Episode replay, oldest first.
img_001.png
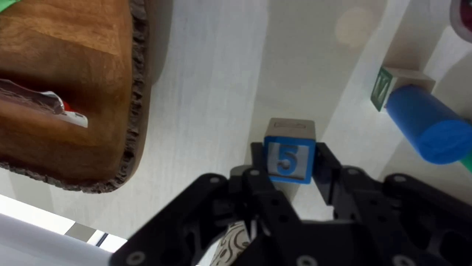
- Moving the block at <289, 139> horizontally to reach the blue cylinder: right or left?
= right
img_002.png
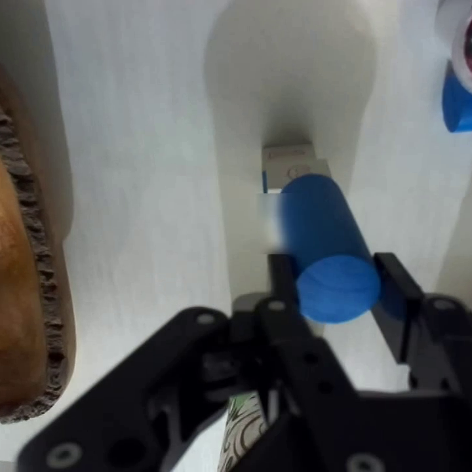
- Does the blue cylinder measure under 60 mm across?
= Yes
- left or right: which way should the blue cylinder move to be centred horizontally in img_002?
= left
